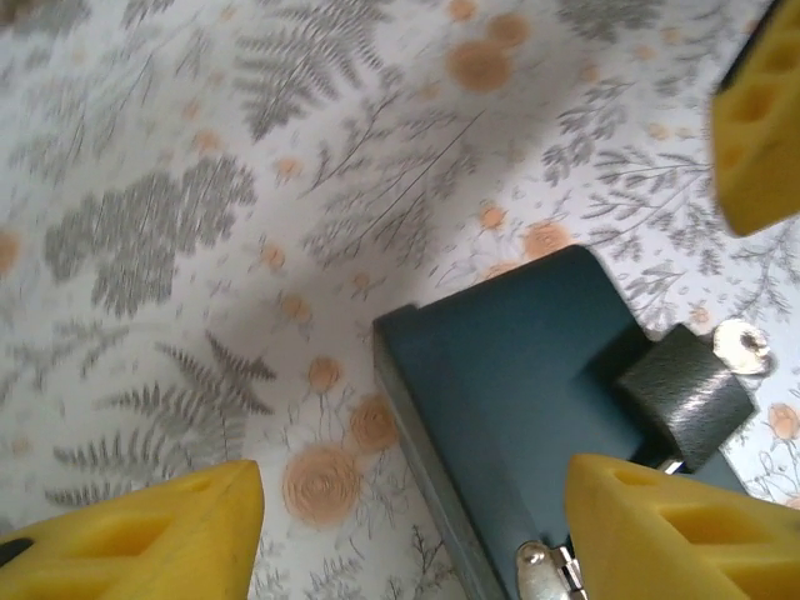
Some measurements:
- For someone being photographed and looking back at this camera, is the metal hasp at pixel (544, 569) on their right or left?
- Left.
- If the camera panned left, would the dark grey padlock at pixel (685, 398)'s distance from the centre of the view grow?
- Yes.
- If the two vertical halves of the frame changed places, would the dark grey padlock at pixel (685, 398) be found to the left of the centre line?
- Yes.
